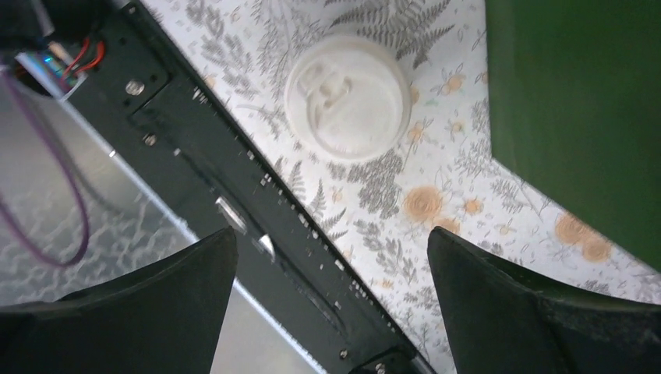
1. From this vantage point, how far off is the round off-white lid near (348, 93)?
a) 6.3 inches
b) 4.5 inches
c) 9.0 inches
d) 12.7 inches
c)
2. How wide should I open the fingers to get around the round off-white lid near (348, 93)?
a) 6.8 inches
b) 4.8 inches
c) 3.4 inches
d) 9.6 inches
c)
